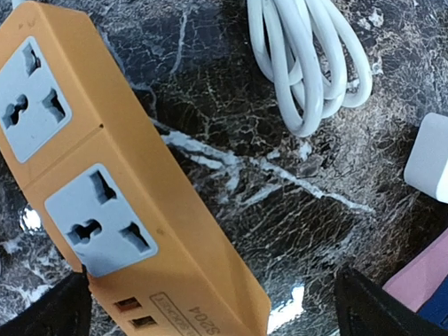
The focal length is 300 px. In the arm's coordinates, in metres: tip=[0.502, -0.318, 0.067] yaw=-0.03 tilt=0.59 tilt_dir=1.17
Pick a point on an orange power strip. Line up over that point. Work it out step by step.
Orange power strip: pixel (103, 184)
Where the gripper would land: (217, 292)
Error right in the picture ~ -0.035 m
Error up in the picture ~ 0.037 m
Picture right, in the arm's axes = (cos(yaw), sin(yaw)) = (cos(-0.03), sin(-0.03)) = (1.000, -0.030)
Picture up, in the arm's axes = (-sin(yaw), cos(yaw)) = (0.030, 1.000)
Move = error right * picture right + error up * picture up = -0.035 * (1.000, -0.030) + 0.037 * (0.030, 1.000) = (-0.034, 0.038) m
Target = tip + move = (0.502, -0.318) + (-0.034, 0.038) = (0.468, -0.280) m
Length of the move = sqrt((-0.034)**2 + 0.038**2) = 0.051 m
Lined up to begin with (within 0.02 m)? 0.051 >= 0.02, so no
